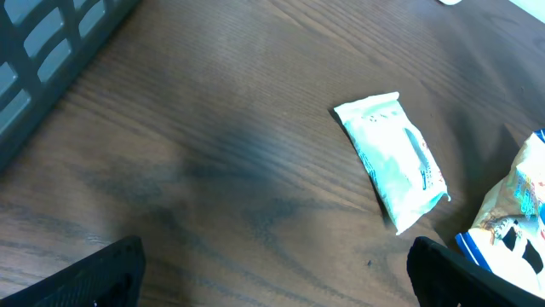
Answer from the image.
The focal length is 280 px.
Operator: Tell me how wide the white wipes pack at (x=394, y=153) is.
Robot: Close to 5.9 centimetres.
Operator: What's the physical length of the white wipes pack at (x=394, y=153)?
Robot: I'd say 11.9 centimetres.
